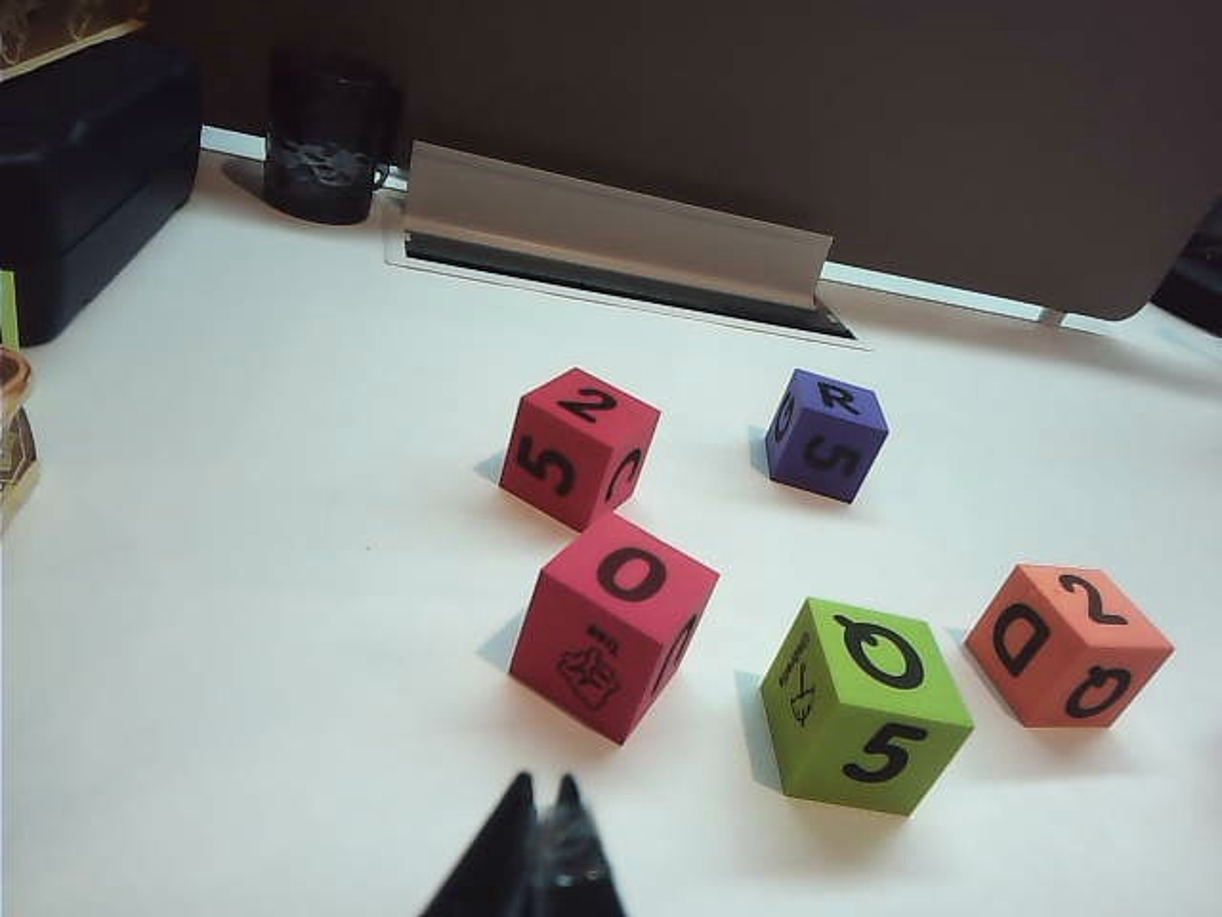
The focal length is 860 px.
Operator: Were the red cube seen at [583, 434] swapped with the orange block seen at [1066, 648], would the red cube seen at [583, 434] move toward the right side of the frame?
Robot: Yes
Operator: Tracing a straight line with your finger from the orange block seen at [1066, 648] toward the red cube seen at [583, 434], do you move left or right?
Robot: Left
